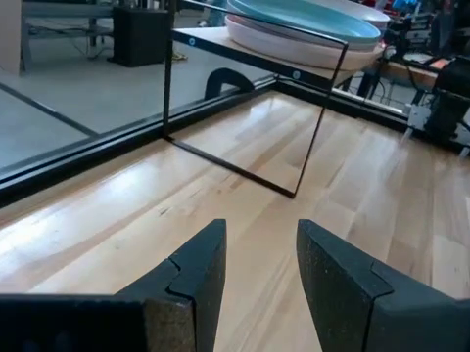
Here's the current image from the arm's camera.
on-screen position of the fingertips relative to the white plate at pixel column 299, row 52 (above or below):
below
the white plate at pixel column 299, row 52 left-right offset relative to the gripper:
right by 2 in
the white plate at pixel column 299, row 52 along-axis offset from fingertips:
9 in
